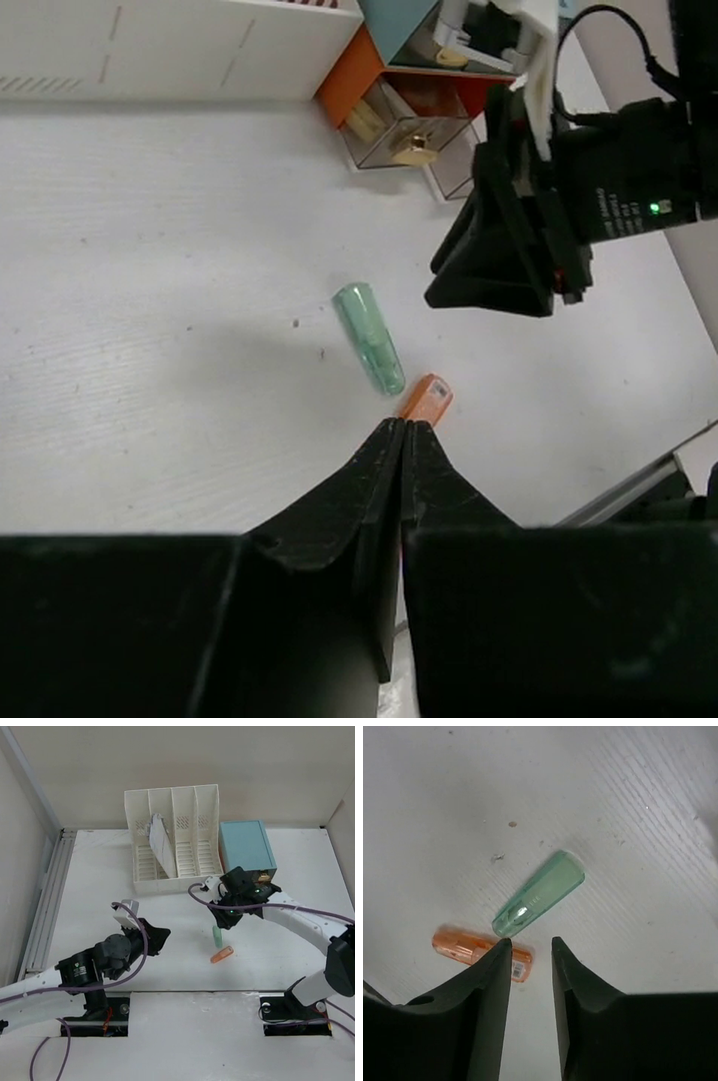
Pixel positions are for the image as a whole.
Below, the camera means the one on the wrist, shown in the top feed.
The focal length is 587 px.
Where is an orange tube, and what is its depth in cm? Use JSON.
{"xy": [426, 397], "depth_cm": 42.5}
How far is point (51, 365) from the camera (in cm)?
29.9
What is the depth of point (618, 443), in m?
0.566
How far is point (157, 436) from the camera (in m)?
0.320
